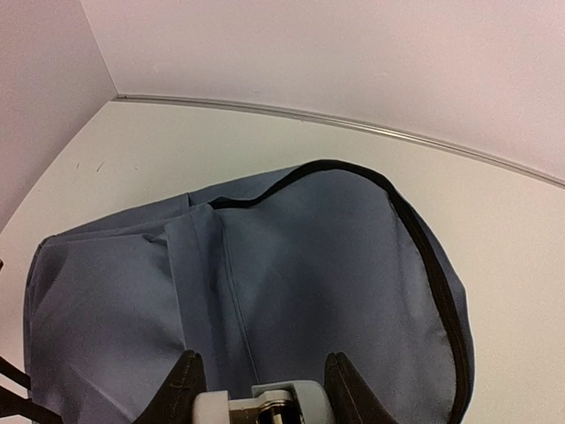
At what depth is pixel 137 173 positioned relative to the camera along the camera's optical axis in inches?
18.07

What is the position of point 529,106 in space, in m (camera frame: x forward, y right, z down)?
(0.350, 0.406, -0.171)

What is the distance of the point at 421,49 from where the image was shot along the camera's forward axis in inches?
14.47

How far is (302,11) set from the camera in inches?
15.26

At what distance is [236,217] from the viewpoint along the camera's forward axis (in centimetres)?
35.4

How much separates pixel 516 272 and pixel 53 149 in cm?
85.2

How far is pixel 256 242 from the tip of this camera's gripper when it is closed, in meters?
0.235

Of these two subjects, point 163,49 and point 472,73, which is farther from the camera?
point 163,49

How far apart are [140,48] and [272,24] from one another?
0.301m

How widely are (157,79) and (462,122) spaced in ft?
2.011

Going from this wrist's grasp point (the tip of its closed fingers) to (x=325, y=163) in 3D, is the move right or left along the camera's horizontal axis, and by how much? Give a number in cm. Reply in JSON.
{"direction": "right", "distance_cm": 6.7}

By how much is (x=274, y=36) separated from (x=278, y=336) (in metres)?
0.435

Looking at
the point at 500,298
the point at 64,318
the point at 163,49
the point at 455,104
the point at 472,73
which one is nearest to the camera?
the point at 64,318

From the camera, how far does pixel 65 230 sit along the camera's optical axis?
0.402m

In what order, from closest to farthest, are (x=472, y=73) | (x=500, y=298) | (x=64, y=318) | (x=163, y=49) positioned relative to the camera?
(x=64, y=318) < (x=500, y=298) < (x=472, y=73) < (x=163, y=49)

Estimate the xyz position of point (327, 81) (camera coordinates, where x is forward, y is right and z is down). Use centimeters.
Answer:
(47.7, 8.6, -22.1)

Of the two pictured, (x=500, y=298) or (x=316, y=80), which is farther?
(x=316, y=80)

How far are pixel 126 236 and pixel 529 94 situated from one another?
1.979 ft

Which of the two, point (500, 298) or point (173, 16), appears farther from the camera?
point (173, 16)

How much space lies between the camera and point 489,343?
26.8 cm

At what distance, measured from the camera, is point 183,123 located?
52.7 cm

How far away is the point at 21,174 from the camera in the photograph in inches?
18.04

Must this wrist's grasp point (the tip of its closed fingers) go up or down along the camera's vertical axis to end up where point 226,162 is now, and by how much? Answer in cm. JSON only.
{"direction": "up", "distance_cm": 12.9}

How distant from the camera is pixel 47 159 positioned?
51.3 cm

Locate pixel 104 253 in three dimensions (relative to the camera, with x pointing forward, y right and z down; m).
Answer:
(0.299, -0.190, 0.044)

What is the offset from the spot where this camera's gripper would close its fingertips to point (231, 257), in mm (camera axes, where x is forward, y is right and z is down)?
(222, -49, -4)

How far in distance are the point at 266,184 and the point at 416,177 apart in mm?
221
